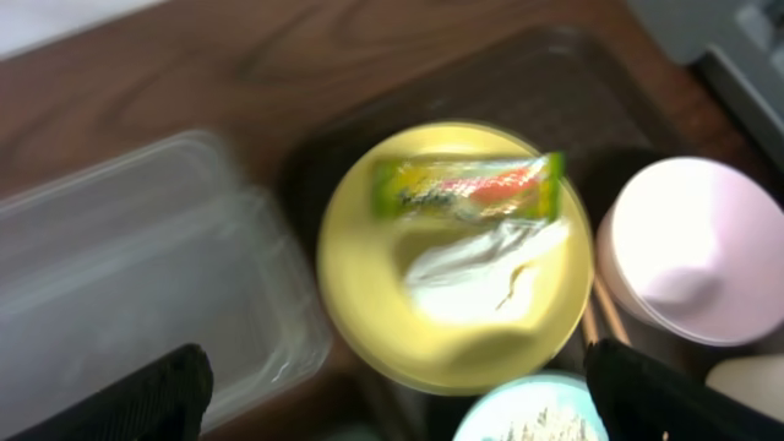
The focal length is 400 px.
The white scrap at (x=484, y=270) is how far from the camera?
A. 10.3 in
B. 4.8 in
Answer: A.
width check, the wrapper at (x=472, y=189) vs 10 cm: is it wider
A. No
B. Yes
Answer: A.
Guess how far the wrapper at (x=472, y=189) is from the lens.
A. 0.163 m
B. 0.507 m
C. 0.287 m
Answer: C.
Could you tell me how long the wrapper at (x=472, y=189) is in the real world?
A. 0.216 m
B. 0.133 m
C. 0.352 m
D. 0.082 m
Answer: B.
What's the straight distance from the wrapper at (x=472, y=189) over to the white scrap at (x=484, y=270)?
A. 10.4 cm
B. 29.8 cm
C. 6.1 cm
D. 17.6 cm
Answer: C.
